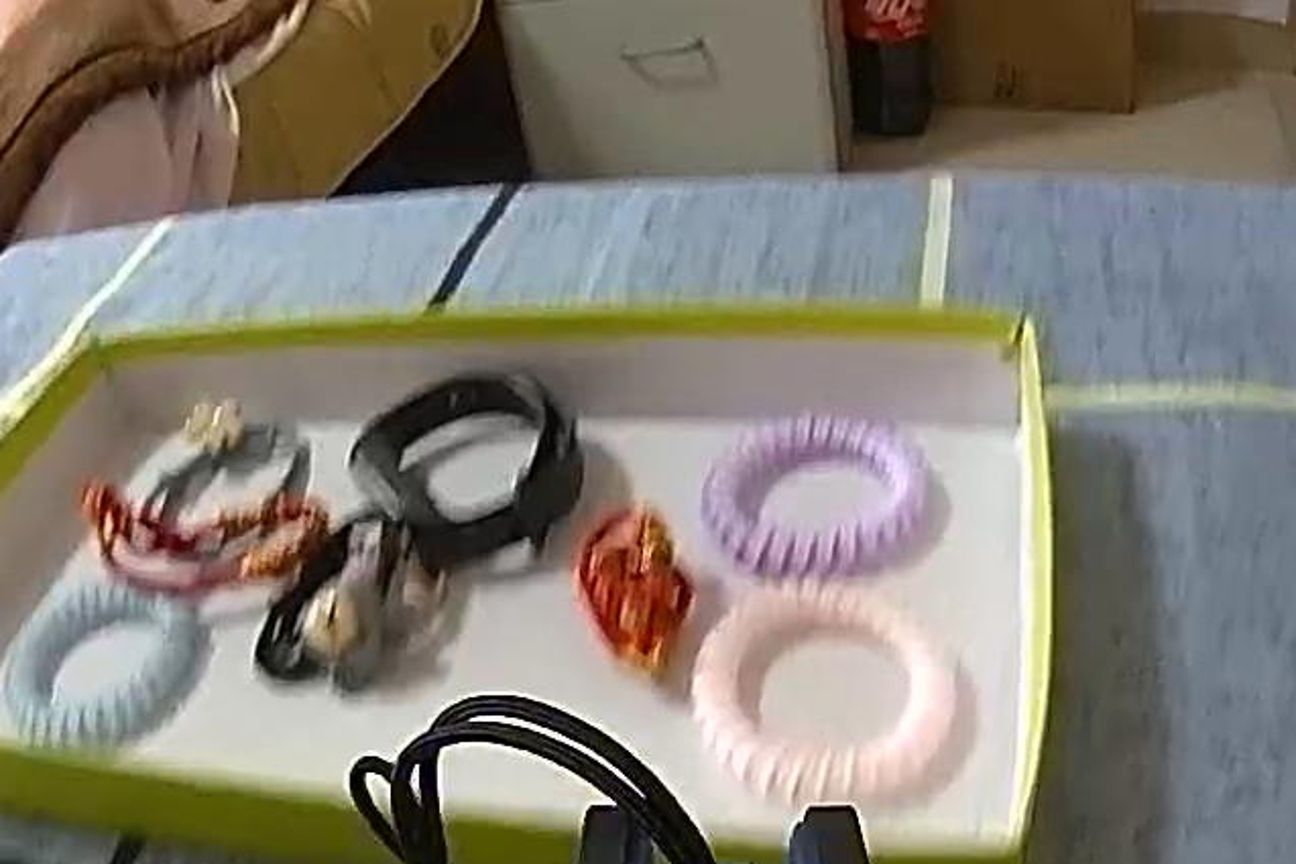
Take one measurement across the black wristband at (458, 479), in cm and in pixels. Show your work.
Physical span ≈ 4.9 cm
Edge pixels: (389, 514), (573, 422)
Apparent span = sqrt((573 - 389)^2 + (514 - 422)^2) = 206 px
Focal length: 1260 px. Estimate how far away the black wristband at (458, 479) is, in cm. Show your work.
Distance = focal length * physical span / apparent span = 1260 * 4.9 / 206 = 30.0 cm
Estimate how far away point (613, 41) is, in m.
1.369
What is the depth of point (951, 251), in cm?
37.1
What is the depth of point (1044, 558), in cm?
23.1
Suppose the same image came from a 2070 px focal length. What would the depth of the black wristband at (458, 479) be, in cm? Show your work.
Distance = focal length * physical span / apparent span = 2070 * 4.9 / 206 = 49.2 cm
